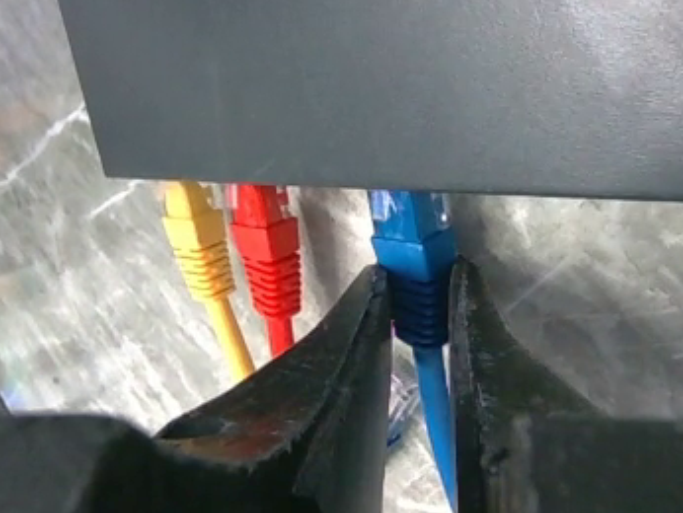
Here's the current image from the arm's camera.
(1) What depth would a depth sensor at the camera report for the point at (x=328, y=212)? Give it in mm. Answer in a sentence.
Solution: I'd estimate 177 mm.
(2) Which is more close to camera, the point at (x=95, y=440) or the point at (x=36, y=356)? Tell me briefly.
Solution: The point at (x=95, y=440), by the look of it.
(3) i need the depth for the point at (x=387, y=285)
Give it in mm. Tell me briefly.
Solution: Depth: 131 mm.
